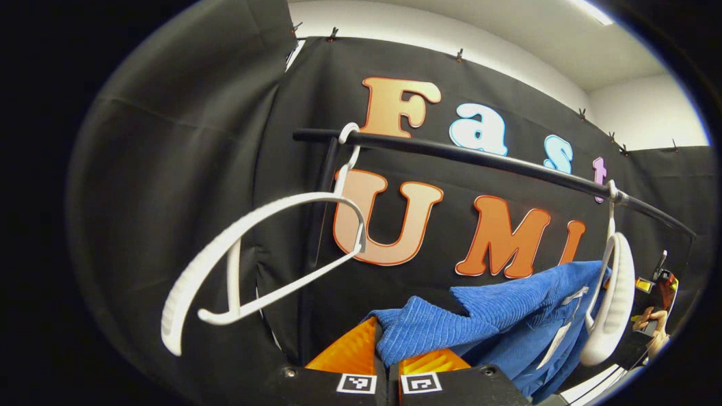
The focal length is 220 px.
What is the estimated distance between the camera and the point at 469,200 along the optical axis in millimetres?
641

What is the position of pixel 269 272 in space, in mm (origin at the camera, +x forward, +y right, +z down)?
(697, -333, 273)

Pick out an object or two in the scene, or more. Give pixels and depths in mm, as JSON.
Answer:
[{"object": "black rail", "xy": [487, 160], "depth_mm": 197}]

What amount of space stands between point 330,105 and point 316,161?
0.791ft

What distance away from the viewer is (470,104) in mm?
673

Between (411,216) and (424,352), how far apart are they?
23.49 inches

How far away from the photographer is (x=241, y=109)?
1.859 ft

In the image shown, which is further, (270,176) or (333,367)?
(270,176)

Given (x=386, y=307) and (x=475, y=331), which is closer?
(x=475, y=331)

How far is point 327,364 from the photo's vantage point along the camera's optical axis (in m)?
0.073

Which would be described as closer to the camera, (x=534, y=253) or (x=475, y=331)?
(x=475, y=331)

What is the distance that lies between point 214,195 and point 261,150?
265 mm

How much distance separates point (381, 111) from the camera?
2.272ft

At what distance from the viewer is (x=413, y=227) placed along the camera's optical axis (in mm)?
662

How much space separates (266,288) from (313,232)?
0.619m

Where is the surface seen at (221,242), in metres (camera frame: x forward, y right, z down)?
(0.090, -0.070, 0.021)

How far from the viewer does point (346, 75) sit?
0.715 m

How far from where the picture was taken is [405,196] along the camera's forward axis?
0.660 meters
